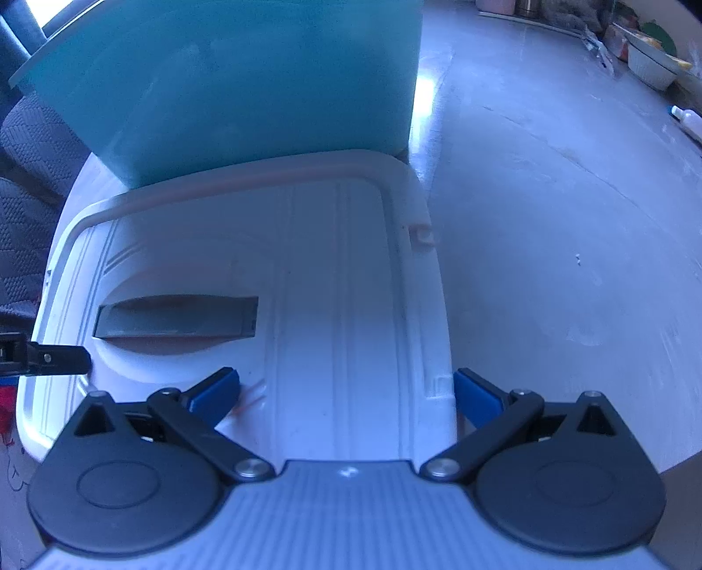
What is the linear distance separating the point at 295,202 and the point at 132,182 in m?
0.165

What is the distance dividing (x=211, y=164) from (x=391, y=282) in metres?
0.161

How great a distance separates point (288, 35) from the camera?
12.4 cm

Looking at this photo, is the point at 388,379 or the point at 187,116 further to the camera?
the point at 187,116

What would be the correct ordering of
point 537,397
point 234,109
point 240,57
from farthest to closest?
1. point 234,109
2. point 240,57
3. point 537,397

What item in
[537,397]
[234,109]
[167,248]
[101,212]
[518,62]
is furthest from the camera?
[518,62]

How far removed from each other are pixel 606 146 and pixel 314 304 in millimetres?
317

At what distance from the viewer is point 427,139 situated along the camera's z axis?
0.770 ft

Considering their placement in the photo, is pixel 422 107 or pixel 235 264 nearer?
pixel 235 264

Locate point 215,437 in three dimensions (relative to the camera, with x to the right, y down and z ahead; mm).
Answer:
(-29, 32, 65)

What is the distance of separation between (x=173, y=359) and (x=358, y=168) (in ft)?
0.535

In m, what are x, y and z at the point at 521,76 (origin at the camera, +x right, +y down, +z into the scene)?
(0.209, -0.259, 0.282)

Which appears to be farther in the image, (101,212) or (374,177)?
(101,212)

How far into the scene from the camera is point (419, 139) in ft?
0.770

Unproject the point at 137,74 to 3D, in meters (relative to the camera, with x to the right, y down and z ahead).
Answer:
(-0.124, -0.131, 0.131)

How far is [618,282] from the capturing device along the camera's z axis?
163 millimetres

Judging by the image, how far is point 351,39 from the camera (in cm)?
12.8

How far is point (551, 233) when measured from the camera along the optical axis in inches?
7.27

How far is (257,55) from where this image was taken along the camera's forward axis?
134mm

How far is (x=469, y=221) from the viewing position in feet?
0.642

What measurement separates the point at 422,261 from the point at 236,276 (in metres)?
0.105

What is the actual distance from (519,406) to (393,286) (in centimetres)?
10.1

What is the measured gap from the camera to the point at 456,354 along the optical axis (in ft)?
0.525
